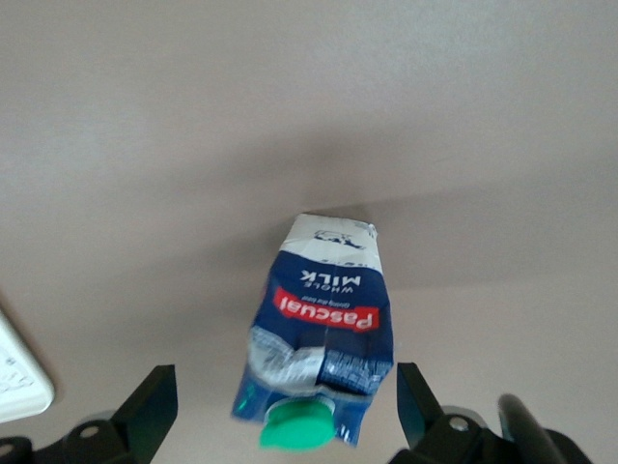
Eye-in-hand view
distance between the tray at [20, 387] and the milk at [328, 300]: 50.4cm
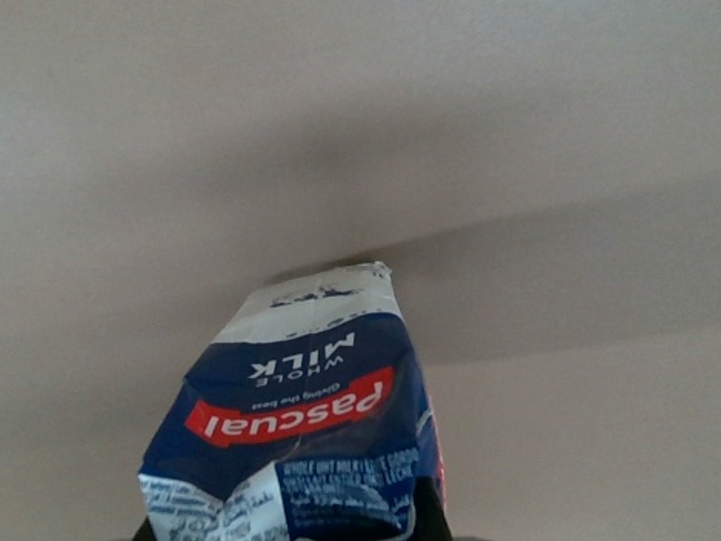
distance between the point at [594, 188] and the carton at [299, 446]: 23.5cm
